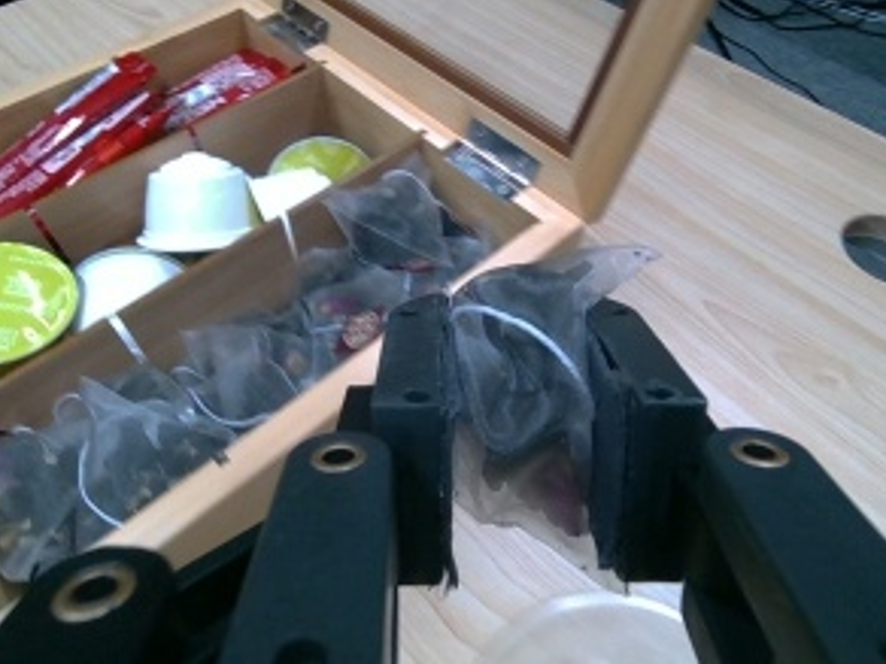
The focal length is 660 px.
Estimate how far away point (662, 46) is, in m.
0.215
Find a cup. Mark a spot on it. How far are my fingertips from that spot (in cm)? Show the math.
Where the fingertips would meet: pixel (503, 338), depth ≈ 11.2 cm
Cup: pixel (195, 192), depth ≈ 25.6 cm
Ahead = object depth − fingertip depth = 25.6 − 11.2 = 14.4 cm
Right of the fingertips ≈ -10.8 cm
Down from the fingertips ≈ -4.8 cm
Distance = √(ahead² + right² + down²) = √(14.4² + (-10.8)² + (-4.8)²) = 18.6 cm
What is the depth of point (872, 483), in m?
0.262
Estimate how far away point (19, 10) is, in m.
0.467
